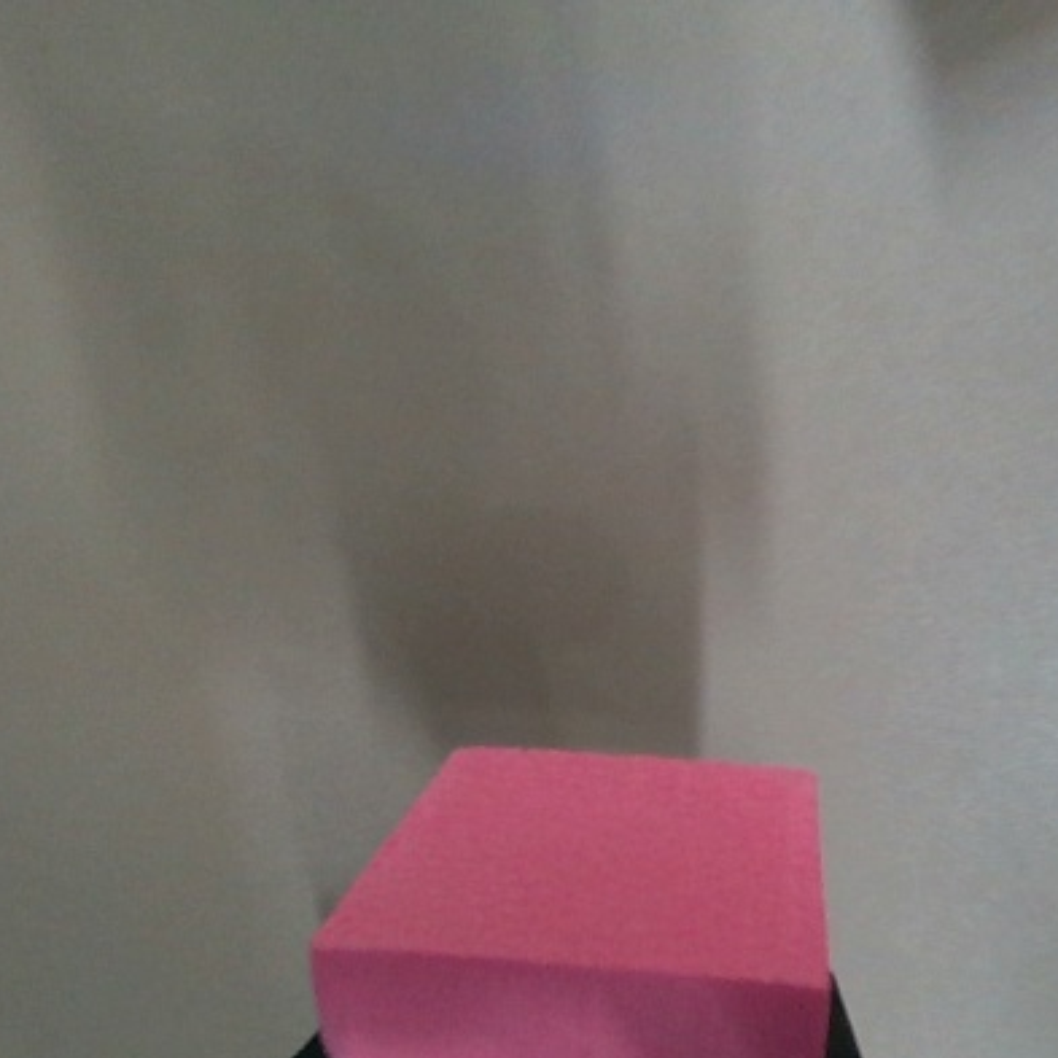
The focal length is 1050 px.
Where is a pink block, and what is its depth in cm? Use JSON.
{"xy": [577, 962], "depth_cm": 11.5}
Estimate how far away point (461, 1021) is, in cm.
11.8
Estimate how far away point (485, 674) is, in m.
0.245
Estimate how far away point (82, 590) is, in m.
0.250
